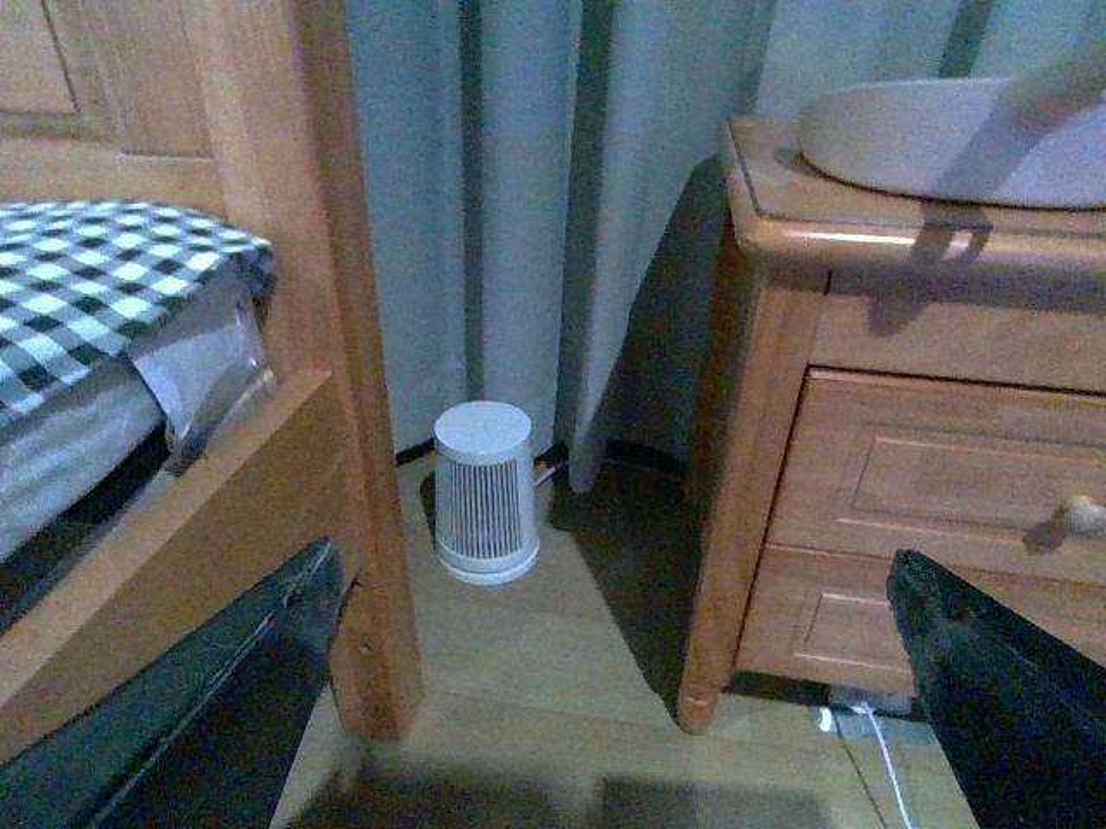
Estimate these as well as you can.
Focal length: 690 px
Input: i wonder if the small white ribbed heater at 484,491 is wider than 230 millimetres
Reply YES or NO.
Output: NO
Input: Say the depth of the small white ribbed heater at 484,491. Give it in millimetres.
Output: about 783 millimetres
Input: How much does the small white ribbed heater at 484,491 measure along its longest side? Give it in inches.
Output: about 8.7 inches
